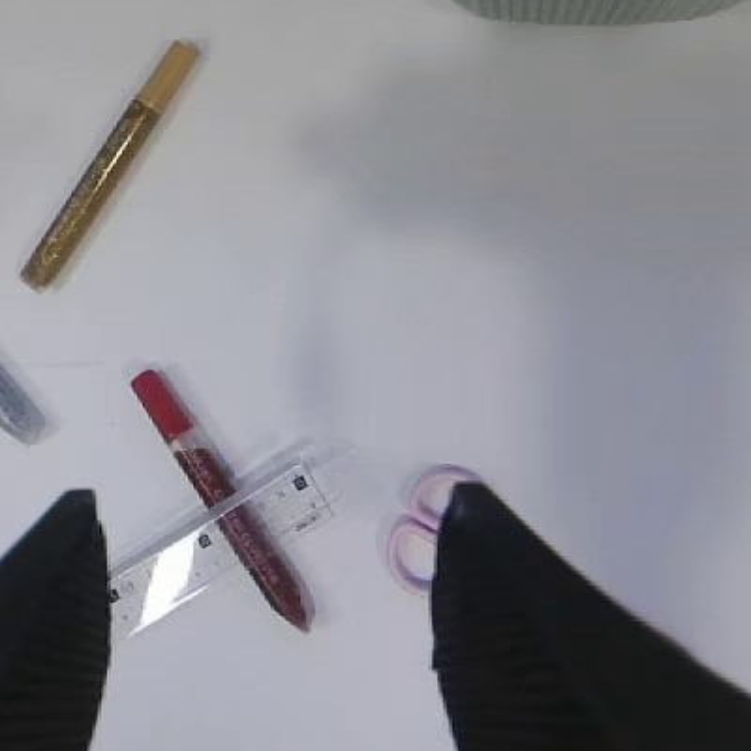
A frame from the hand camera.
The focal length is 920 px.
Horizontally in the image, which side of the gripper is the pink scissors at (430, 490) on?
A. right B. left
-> A
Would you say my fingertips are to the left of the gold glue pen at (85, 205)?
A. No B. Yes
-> A
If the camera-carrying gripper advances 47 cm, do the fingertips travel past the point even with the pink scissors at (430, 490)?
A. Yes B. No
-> A
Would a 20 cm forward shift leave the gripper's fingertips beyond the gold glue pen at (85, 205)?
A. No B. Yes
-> A
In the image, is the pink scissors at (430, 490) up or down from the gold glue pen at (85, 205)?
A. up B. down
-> B
